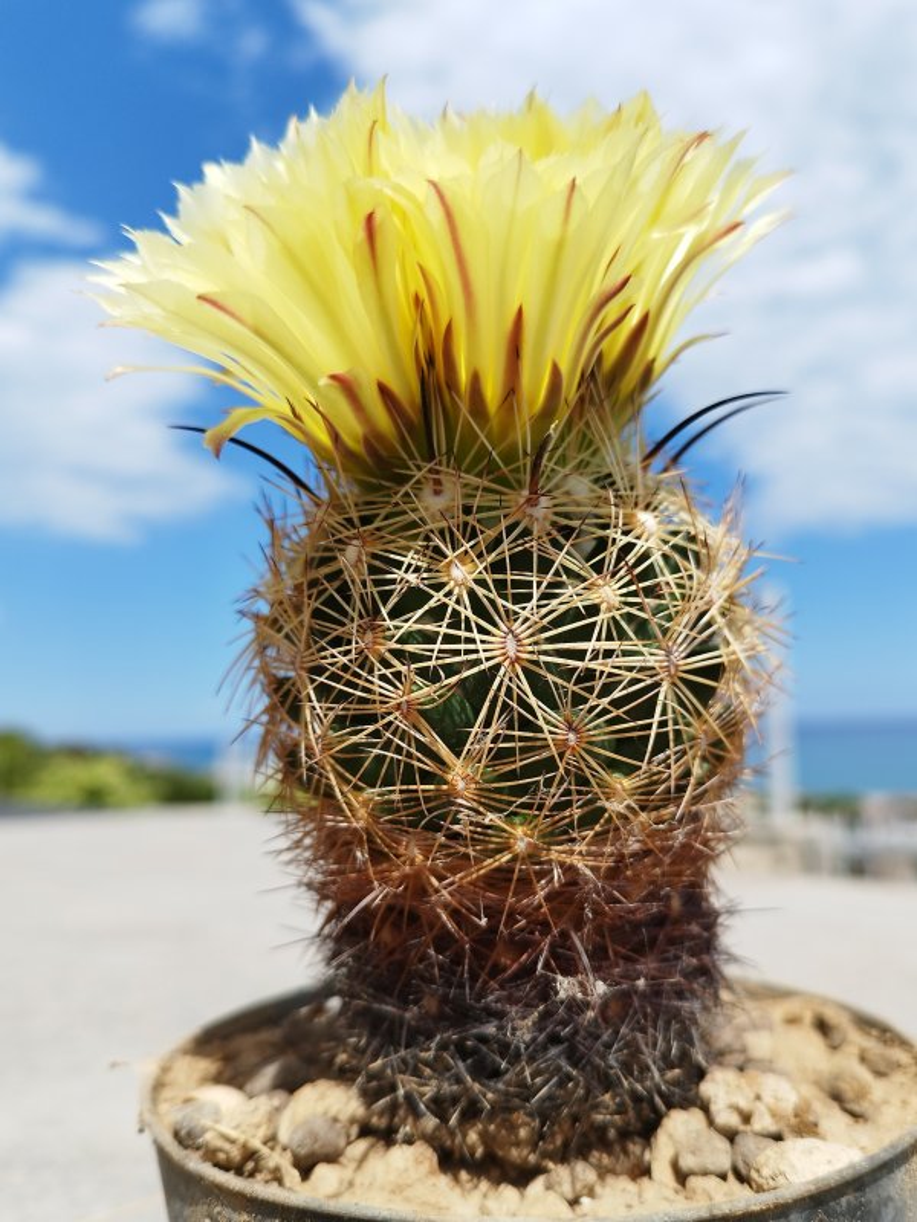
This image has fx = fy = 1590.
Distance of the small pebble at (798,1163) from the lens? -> ~14.9 centimeters.
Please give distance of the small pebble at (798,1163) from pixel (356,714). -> ~5.9 centimeters.
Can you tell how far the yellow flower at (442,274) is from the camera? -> ~15.1 centimeters.
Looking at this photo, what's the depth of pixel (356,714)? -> ~15.4 centimeters.
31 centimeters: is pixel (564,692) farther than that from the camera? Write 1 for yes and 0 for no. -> 0
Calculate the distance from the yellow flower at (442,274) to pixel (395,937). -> ~6.5 centimeters.
